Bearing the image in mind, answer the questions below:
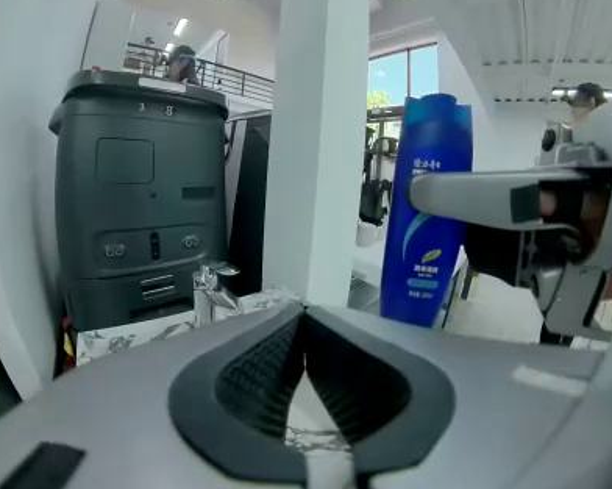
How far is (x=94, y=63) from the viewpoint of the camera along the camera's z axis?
0.851m

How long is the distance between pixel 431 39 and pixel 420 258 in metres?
6.684

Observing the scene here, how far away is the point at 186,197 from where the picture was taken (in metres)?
0.669

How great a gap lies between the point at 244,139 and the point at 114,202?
64.7 cm

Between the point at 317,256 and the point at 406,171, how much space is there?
532 millimetres

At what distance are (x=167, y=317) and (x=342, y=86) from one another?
700 millimetres

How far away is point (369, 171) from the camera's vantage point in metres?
1.867

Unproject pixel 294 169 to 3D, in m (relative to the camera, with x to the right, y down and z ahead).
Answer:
(-0.033, -0.213, 0.645)

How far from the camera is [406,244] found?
0.499ft

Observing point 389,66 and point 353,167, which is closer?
point 353,167

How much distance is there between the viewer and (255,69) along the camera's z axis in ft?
15.614

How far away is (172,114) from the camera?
55.2cm

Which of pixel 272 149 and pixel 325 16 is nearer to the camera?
pixel 325 16

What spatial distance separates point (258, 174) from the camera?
3.160 feet

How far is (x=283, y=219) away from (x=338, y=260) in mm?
211

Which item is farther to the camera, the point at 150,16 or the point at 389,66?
the point at 389,66

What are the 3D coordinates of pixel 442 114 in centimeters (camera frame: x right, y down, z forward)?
(9.2, -8.1, 12.8)

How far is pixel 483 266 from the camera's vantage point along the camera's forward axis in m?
0.173

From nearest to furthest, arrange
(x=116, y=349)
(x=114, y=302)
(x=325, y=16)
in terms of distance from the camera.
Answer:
(x=116, y=349)
(x=325, y=16)
(x=114, y=302)

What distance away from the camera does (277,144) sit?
0.692 metres

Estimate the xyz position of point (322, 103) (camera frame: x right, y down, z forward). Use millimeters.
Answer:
(45, -352, 523)

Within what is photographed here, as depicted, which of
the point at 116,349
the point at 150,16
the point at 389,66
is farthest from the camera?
the point at 389,66

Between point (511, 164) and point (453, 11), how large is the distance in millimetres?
3758
